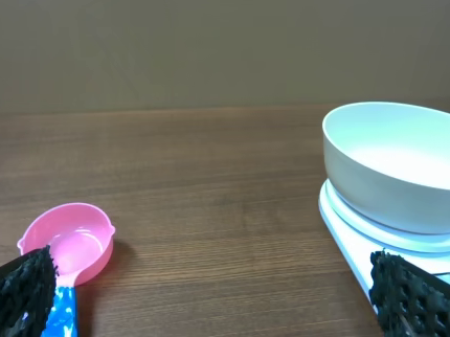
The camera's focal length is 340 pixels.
> In the approach direction, what's the distance between the fingertips and the pink scoop?
7.3 inches
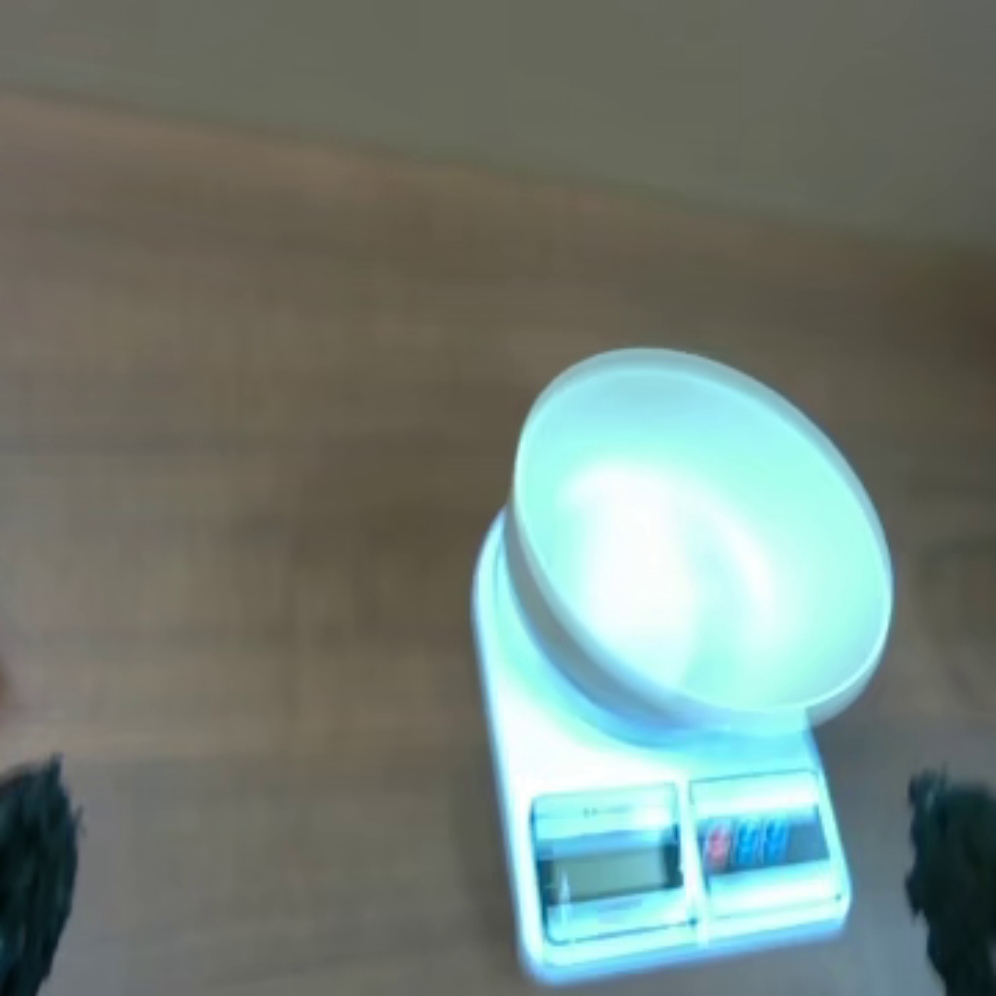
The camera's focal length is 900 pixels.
> In the approach direction, what's the distance between the fingertips and the white scale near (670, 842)?
7.9 inches
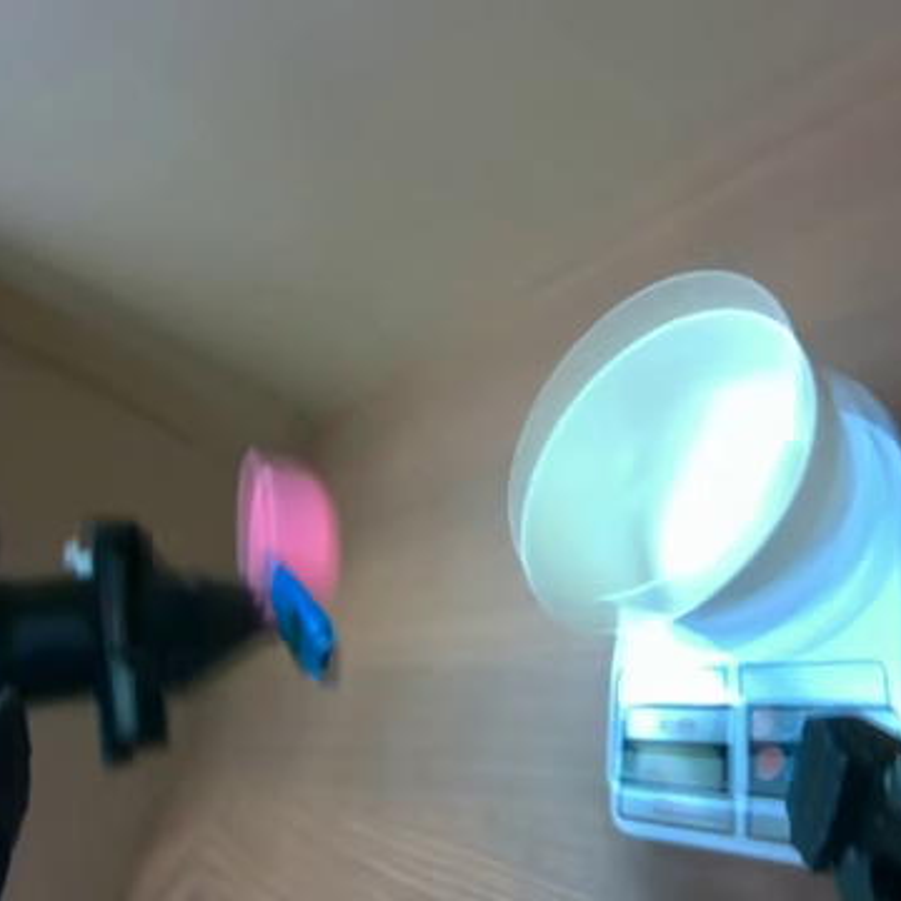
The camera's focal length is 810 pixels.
> In the approach direction, what's the distance between the fingertips and the scale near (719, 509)?
11.5 inches
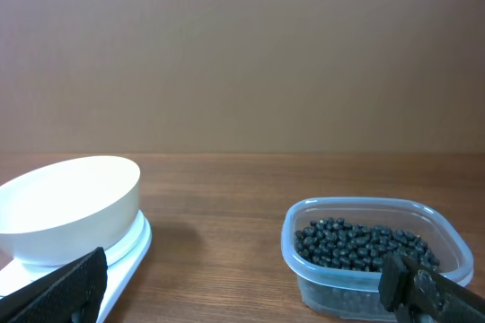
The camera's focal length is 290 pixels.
> In the approach direction, what's the distance between the fingertips and the white bowl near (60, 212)?
9.9 inches
